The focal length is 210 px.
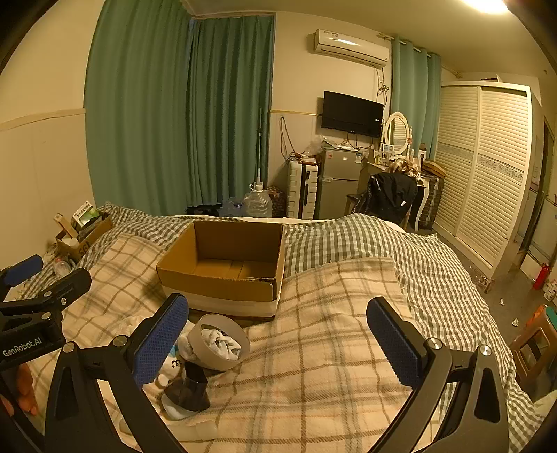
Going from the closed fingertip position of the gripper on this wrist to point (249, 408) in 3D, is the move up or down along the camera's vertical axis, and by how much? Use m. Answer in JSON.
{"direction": "down", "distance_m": 0.154}

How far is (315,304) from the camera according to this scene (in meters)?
0.360

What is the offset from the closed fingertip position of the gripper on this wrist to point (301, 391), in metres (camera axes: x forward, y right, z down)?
(0.063, 0.025, 0.139)

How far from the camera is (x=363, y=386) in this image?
0.594 feet

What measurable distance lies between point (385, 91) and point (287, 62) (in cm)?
121.6

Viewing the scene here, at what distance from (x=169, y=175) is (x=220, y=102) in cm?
102.3

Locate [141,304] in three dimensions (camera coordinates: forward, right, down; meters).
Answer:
(0.325, -0.255, 0.132)

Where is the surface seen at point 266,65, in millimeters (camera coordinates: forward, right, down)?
(1826, -131, -1851)

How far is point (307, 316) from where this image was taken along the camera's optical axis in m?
0.341

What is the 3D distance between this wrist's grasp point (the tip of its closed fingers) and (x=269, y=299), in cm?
22.6

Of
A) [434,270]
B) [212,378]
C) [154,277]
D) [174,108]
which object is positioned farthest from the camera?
[174,108]

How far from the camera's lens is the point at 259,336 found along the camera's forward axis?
0.331 meters

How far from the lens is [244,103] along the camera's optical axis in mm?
2066

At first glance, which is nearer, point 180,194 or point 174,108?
point 174,108

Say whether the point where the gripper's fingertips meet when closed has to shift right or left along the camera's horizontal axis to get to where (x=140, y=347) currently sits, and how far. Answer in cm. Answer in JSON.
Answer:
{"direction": "left", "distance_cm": 5.2}

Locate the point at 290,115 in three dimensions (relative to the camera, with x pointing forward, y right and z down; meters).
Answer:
(2.105, 0.137, -1.303)

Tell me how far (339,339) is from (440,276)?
0.433m

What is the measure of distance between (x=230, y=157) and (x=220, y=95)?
75.8 centimetres

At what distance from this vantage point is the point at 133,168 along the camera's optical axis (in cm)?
116.2

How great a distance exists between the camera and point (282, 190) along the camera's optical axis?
227.8 cm

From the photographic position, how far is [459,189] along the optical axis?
1855 millimetres

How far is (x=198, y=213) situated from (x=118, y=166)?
49.98 inches

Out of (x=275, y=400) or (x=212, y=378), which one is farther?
(x=212, y=378)

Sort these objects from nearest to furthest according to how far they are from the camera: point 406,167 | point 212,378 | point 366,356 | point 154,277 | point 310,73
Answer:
point 366,356 < point 212,378 < point 154,277 < point 406,167 < point 310,73

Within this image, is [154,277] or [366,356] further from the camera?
[154,277]

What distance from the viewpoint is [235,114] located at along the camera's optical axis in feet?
6.806

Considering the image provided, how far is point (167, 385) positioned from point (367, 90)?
2.832 metres
